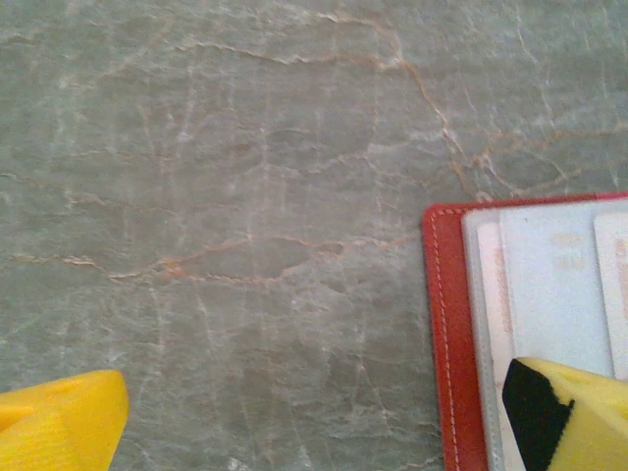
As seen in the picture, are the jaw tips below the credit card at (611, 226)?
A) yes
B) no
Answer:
A
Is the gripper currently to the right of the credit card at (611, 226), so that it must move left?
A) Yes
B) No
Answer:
B
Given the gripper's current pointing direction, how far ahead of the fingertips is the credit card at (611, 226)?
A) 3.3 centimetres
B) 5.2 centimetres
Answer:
B
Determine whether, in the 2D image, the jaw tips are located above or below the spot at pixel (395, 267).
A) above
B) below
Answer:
B
